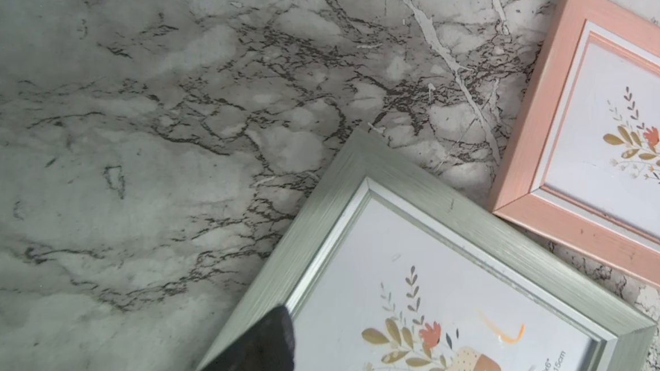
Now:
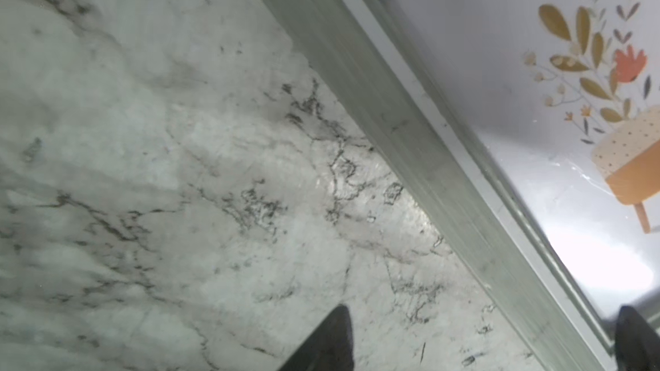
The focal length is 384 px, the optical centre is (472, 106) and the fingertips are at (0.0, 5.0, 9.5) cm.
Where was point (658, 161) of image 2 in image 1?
out of view
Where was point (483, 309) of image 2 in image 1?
out of view
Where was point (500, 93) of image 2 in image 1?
out of view
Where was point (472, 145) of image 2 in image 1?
out of view
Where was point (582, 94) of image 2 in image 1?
[412, 370]
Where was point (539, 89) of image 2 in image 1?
out of view
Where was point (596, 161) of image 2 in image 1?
out of view
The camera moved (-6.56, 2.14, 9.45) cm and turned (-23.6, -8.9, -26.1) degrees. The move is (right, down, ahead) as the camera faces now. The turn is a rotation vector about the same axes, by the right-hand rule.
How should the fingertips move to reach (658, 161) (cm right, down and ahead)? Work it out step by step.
In image 1: out of view, so can't triangulate
Depth ≈ 13.9 cm
Right of the camera = (x − centre x) × depth / focal length = (658 − 472) × 13.9 / 384 = 6.7 cm
Down from the camera = (y − centre y) × depth / focal length = (161 − 106) × 13.9 / 384 = 2.0 cm
From the fingertips = (right, down, depth) − fingertips = (6.7, 2.0, 13.9) − (0.0, 5.0, 9.5) = (6.7, -3.0, 4.4) cm
Is that point where the fingertips would close? no
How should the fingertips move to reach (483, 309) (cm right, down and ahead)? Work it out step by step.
In image 1: out of view, so can't triangulate
Depth ≈ 16.0 cm
Right of the camera ≈ 0.5 cm
Down from the camera ≈ 7.9 cm
From the fingertips = (right, down, depth) − fingertips = (0.5, 7.9, 16.0) − (0.0, 5.0, 9.5) = (0.5, 2.9, 6.5) cm
Is that point where the fingertips would close? no
